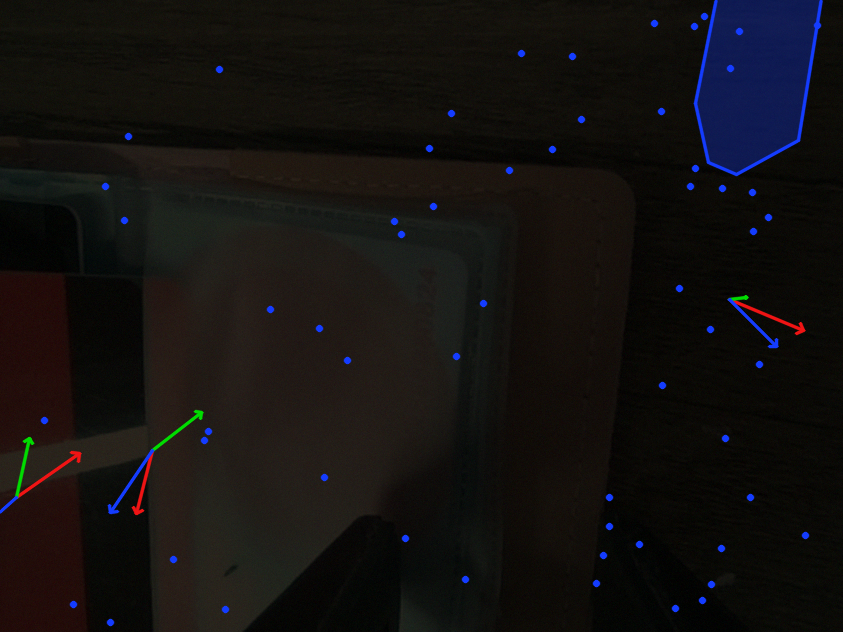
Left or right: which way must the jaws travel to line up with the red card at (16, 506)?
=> left
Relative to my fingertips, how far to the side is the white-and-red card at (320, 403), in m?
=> 0.026 meters left
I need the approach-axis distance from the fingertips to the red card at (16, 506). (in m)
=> 0.006 meters
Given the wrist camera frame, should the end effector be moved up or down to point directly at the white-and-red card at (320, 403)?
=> up
